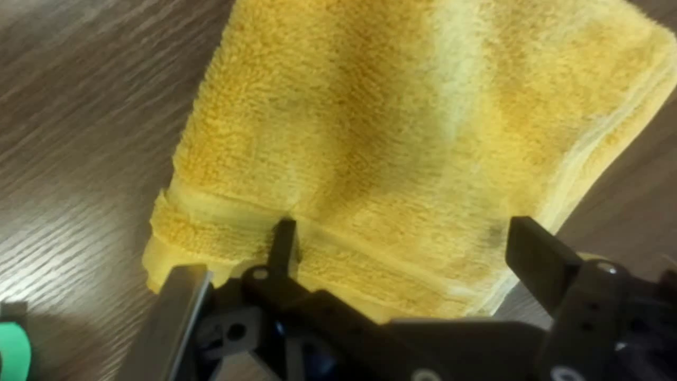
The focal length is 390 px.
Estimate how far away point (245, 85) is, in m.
0.13
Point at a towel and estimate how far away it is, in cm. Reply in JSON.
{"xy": [371, 133], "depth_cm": 14.1}
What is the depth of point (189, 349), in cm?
8.6
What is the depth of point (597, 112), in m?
0.15
